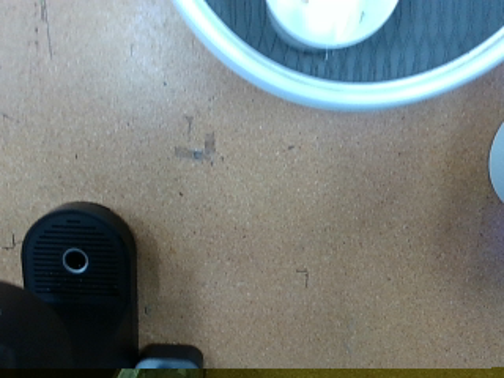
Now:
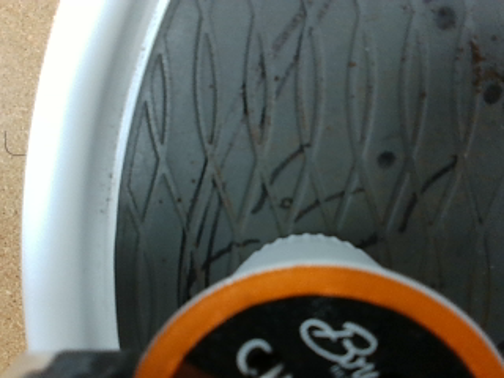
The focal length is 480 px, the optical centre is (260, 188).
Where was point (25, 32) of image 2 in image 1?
out of view
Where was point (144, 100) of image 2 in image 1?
out of view
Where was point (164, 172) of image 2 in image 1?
out of view
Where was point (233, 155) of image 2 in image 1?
out of view
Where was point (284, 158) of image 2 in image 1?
out of view
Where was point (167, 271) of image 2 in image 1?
out of view
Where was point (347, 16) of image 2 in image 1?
out of view
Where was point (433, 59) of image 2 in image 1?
out of view
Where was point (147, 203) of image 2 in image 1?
out of view
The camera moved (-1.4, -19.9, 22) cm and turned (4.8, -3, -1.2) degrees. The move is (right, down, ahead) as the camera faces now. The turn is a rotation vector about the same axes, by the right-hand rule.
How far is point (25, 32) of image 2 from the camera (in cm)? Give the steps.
In image 1: out of view, so can't triangulate
Depth by eye ≈ 27.0 cm
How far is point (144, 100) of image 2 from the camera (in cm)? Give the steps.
In image 1: out of view, so can't triangulate
Depth by eye ≈ 9.6 cm
